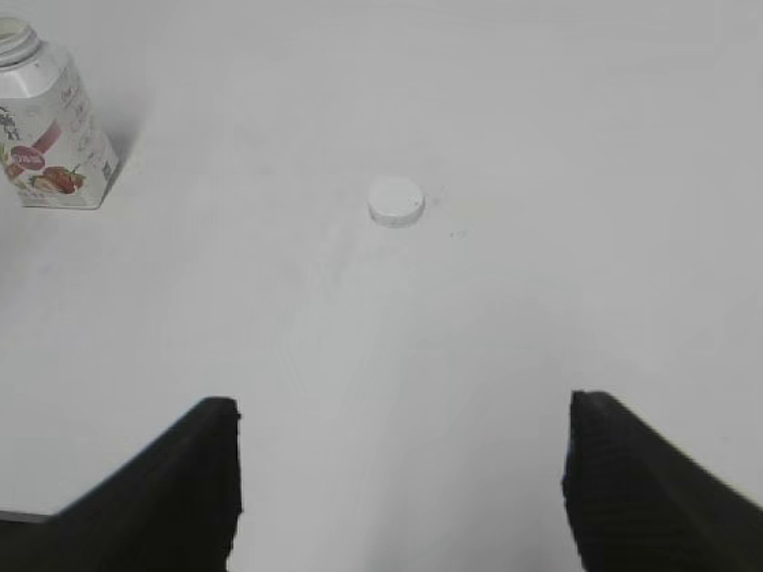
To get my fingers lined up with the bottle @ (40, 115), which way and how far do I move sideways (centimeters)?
About 21 cm to the left.
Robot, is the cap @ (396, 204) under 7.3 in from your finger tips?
No
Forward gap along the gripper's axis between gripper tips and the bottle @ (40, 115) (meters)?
It's 0.32 m.
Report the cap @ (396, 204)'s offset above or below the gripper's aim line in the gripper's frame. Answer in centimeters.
Move 5 cm down.
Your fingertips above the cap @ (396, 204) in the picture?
No.
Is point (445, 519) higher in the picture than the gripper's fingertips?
No.
